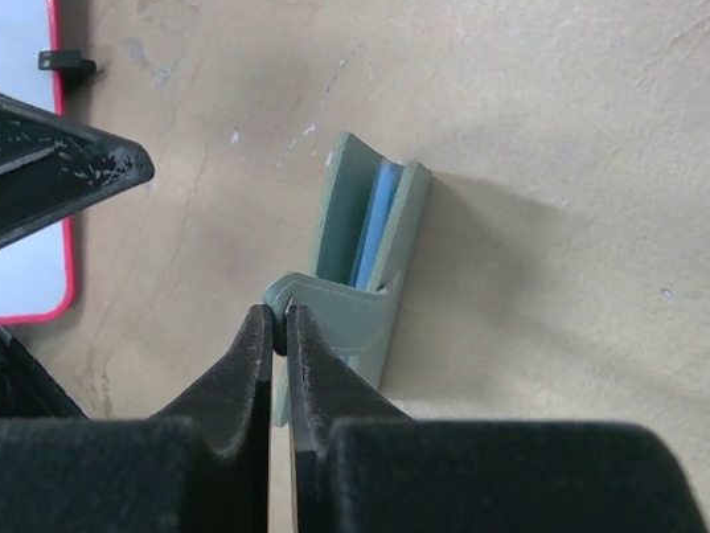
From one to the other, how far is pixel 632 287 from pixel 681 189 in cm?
3.6

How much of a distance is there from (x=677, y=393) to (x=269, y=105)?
0.741 ft

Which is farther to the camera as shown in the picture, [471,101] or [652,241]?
[471,101]

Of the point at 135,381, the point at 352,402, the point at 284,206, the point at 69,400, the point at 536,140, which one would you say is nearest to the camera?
the point at 352,402

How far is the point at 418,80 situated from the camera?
257 millimetres

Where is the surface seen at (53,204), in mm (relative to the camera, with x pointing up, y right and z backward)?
(23, -109, -197)

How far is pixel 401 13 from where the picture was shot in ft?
0.864

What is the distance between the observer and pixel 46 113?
0.624ft

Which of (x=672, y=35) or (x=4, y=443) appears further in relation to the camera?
(x=672, y=35)

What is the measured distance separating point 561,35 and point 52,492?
238mm

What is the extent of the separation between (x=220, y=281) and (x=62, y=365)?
19.0 centimetres

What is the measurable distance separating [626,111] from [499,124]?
1.77 inches

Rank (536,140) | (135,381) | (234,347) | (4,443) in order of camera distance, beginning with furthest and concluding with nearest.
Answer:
(135,381) → (536,140) → (234,347) → (4,443)

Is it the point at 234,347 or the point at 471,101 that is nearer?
the point at 234,347

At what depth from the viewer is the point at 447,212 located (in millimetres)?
247

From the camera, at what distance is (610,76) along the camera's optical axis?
0.214 meters

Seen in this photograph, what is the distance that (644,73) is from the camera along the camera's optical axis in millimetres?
208

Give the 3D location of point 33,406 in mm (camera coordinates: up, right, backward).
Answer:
(-109, -249, -420)

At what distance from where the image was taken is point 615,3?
0.214 metres

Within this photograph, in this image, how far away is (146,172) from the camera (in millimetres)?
208

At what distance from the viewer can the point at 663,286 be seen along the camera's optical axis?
8.01 inches

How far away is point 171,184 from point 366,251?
0.206 metres

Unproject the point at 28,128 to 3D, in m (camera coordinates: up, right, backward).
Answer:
(0.048, -0.114, -0.188)
